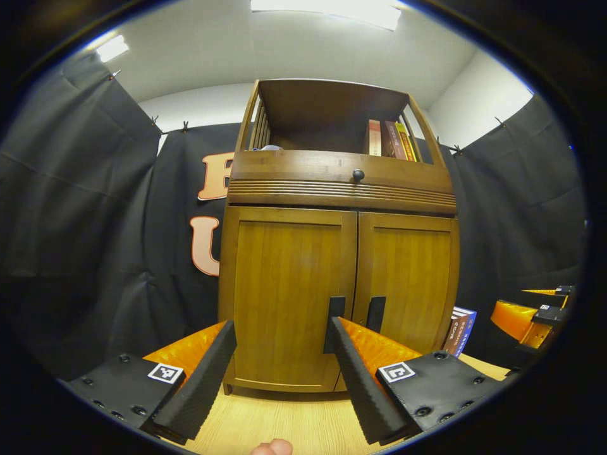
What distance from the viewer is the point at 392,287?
15.82 inches

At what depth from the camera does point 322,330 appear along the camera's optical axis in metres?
0.378

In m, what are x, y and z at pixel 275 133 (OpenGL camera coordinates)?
(-0.121, 0.505, -0.850)

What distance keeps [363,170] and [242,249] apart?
0.334 metres

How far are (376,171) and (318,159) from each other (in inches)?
5.43

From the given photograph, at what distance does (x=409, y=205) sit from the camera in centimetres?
42.3

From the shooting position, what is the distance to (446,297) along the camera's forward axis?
0.367 metres

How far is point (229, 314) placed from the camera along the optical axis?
370mm

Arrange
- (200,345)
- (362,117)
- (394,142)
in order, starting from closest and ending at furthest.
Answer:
1. (200,345)
2. (394,142)
3. (362,117)

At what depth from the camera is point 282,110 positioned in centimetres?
73.0

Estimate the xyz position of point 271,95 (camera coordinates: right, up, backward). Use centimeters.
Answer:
(-11.0, 60.2, -64.5)

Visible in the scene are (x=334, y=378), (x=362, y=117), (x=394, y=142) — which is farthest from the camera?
(x=362, y=117)

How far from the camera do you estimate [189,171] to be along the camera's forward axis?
0.953 meters

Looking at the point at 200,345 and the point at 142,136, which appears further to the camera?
the point at 142,136

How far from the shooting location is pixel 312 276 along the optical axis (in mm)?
397

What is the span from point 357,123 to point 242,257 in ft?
2.595

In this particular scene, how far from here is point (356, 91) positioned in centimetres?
59.1

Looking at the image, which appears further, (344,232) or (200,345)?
(344,232)

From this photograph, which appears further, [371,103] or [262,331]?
[371,103]

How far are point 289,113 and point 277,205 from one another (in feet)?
1.992

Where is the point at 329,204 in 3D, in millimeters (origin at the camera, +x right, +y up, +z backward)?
(55, 54, -418)

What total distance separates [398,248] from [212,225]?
2.667ft

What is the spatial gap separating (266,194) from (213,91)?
7.458 ft
